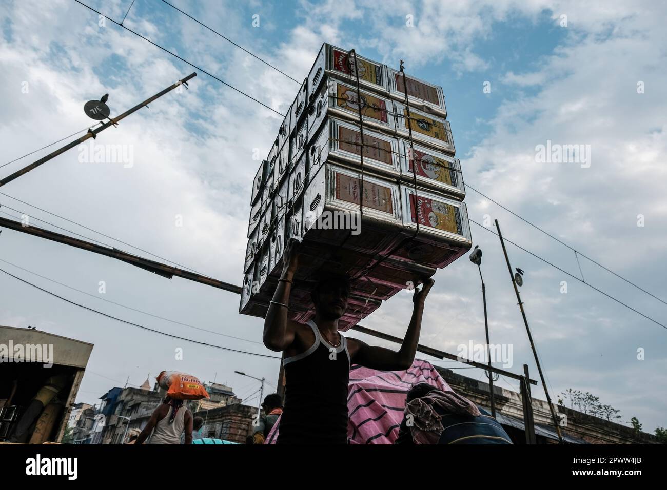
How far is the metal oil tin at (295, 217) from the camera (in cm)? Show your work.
Edge pixels: (300, 198), (300, 242)
Physical span ≈ 34.2 cm
Span in pixels = 242 − 198 = 44 px
Focal length ≈ 390 px
Depth = focal length × physical span ÷ span in pixels = 390 × 34.2 ÷ 44 = 303.1 cm
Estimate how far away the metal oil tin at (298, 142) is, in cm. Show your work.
Edge pixels: (306, 118), (292, 165)
Physical span ≈ 44.9 cm
Span in pixels = √((306 − 292)² + (165 − 118)²) = 49 px
Depth = focal length × physical span ÷ span in pixels = 390 × 44.9 ÷ 49 = 357.4 cm
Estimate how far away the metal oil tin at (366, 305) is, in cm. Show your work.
Edge pixels: (348, 299), (380, 306)
Physical span ≈ 28.7 cm
Span in pixels = √((380 − 348)² + (306 − 299)²) = 33 px
Depth = focal length × physical span ÷ span in pixels = 390 × 28.7 ÷ 33 = 339.2 cm
